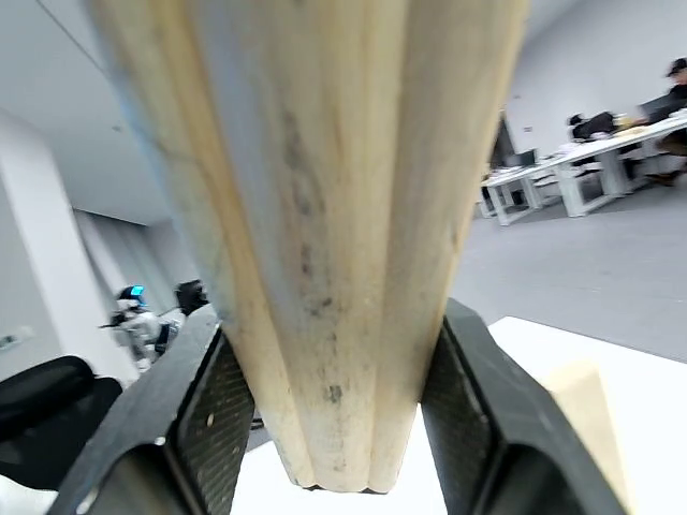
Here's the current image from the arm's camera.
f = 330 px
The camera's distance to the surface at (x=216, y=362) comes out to 6 centimetres.
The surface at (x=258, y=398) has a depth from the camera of 8 centimetres.
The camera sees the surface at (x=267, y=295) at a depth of 6 centimetres.
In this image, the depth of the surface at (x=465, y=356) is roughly 6 centimetres.
